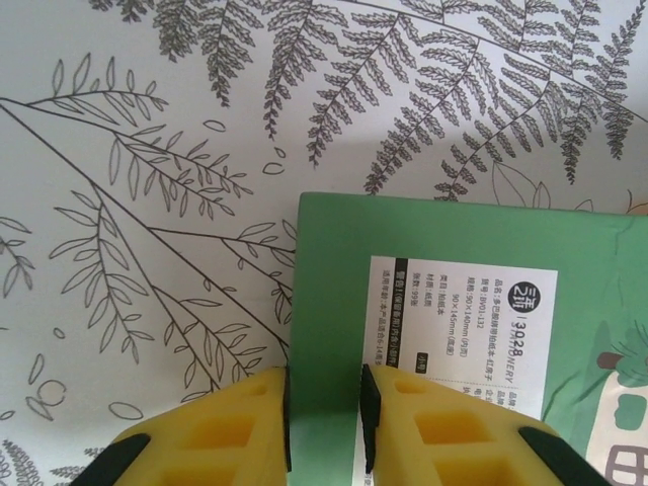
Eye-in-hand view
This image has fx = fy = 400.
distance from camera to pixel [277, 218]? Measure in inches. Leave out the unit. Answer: 3.9
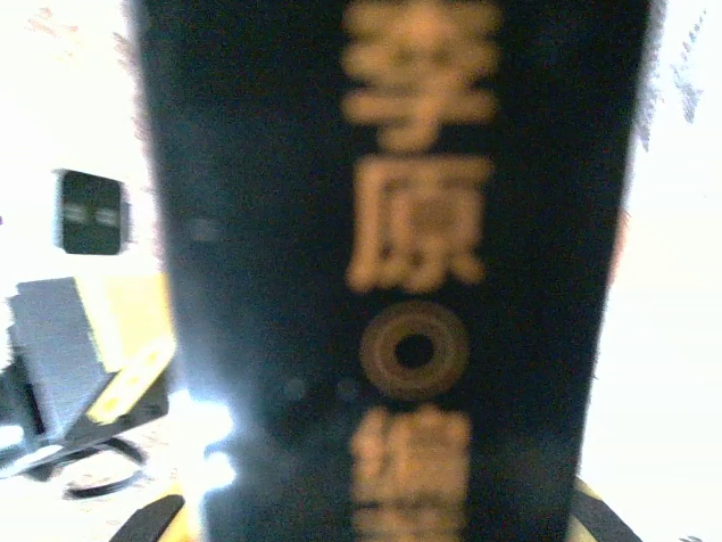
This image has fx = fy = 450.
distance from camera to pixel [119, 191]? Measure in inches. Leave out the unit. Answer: 9.4
